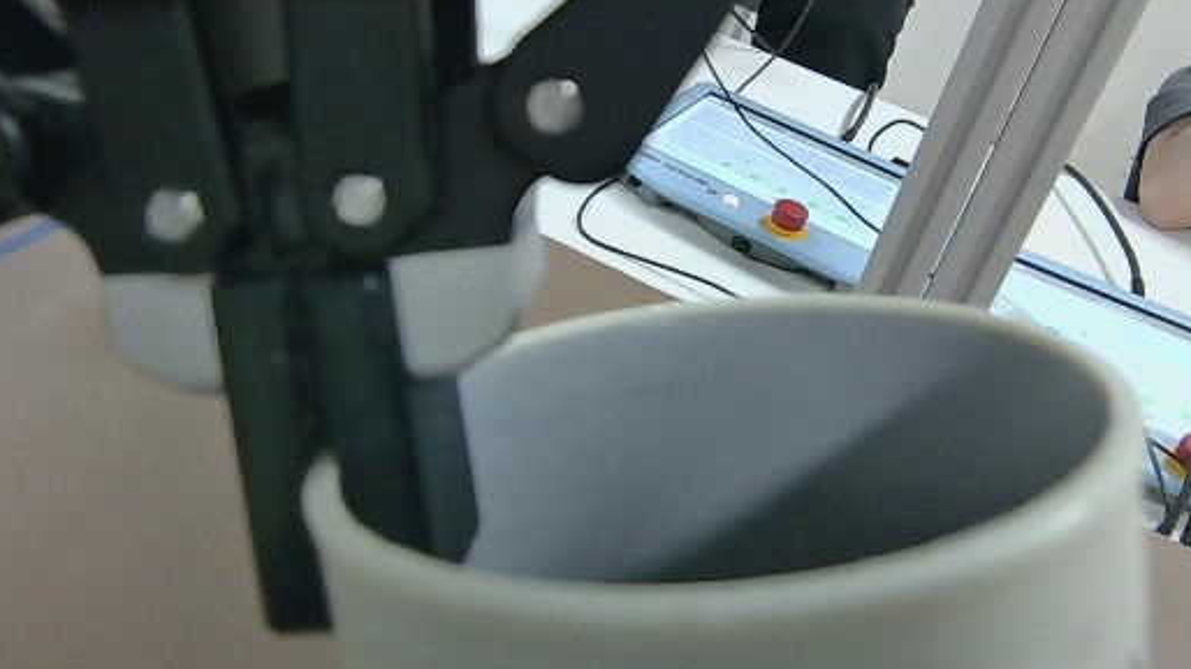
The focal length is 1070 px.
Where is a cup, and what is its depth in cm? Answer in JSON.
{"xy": [791, 522], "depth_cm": 15.2}
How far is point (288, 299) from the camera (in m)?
0.106
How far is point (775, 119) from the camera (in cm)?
104.3
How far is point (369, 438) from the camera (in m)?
0.107
